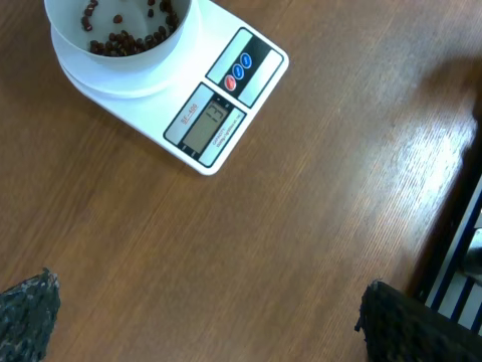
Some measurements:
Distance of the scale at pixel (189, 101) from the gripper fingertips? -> roughly 24.9cm
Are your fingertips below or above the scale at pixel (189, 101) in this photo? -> below
